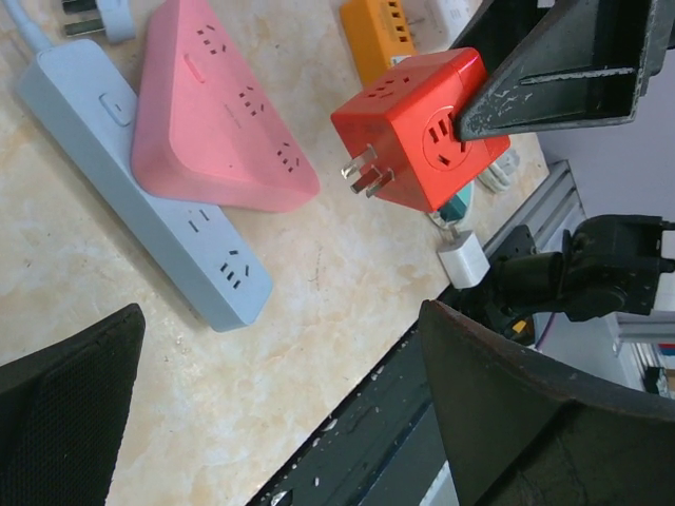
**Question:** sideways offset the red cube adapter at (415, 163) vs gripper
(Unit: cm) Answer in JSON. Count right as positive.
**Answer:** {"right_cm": 6.3}

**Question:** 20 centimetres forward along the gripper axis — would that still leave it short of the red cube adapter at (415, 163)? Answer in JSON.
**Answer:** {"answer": false}

